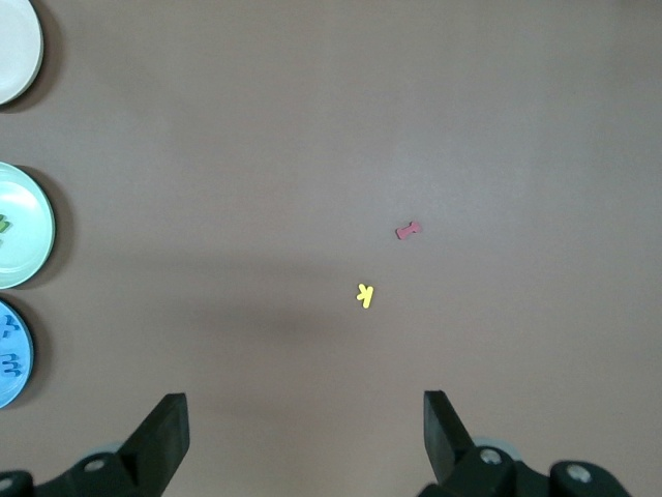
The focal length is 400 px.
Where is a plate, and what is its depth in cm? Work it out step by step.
Pixel: (26, 212)
Edges: (27, 175), (27, 279)
Apparent size = 279 - 175 = 104 px
Physical size: about 16.1 cm
Distance = focal length * physical size / apparent size = 400 * 16.1 / 104 = 61.9 cm
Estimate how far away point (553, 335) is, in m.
0.59
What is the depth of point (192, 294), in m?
0.63
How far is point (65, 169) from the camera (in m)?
0.63
